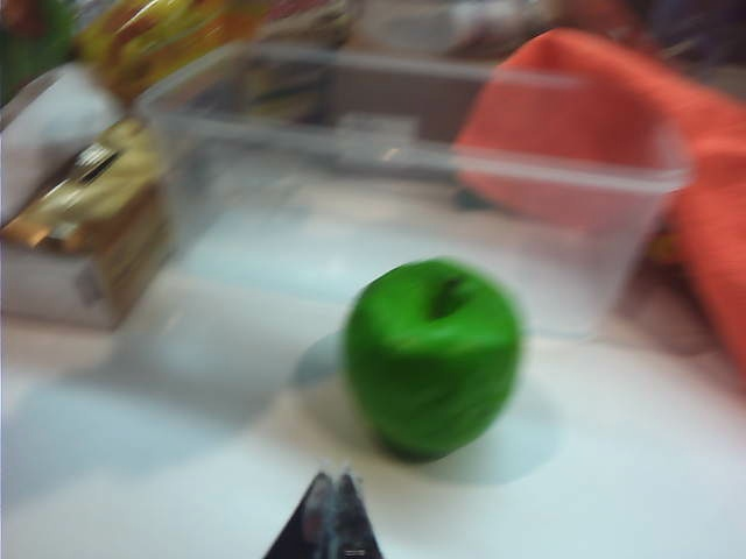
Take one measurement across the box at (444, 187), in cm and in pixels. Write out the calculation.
Physical span ≈ 26.4 cm
Opposite edges: (162, 148), (657, 218)
Span in the image = √((657 - 162)² + (218 - 148)²) = 500 px
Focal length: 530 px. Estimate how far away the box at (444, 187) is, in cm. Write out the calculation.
Distance = focal length · physical span / span in the image = 530 · 26.4 / 500 = 28.0 cm
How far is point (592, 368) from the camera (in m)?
0.29
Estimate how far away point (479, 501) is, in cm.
22.4
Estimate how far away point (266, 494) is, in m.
0.22
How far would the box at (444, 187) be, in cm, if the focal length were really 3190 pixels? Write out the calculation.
Distance = focal length · physical span / span in the image = 3190 · 26.4 / 500 = 168.4 cm
